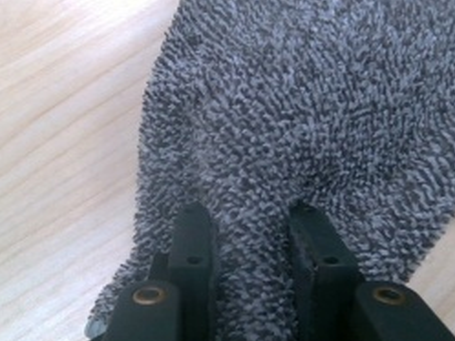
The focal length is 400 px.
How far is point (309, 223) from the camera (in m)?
0.09
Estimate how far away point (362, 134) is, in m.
0.10
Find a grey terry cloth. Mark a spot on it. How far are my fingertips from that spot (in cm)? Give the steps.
Where the fingertips would meet: pixel (242, 234), depth ≈ 11.4 cm
Grey terry cloth: pixel (335, 95), depth ≈ 9.9 cm
Ahead = object depth − fingertip depth = 9.9 − 11.4 = -1.5 cm
Right of the fingertips ≈ 2.2 cm
Down from the fingertips ≈ -3.6 cm
Total distance = √(ahead² + right² + down²) = √((-1.5)² + 2.2² + (-3.6)²) = 4.5 cm
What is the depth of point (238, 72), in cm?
10.9
